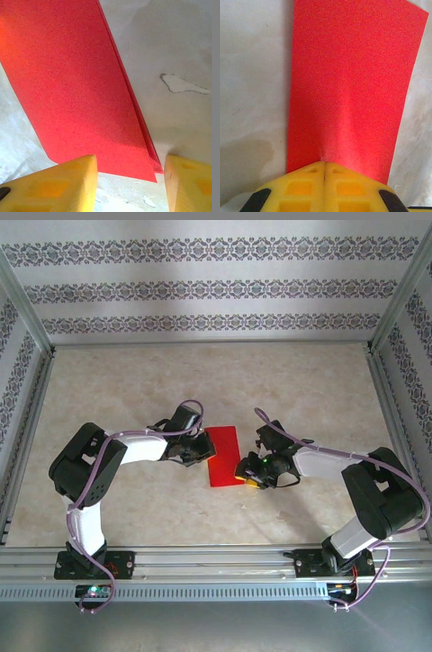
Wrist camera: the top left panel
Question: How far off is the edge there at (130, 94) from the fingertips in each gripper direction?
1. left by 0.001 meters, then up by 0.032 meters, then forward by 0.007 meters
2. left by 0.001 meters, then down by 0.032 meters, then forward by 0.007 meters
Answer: 1

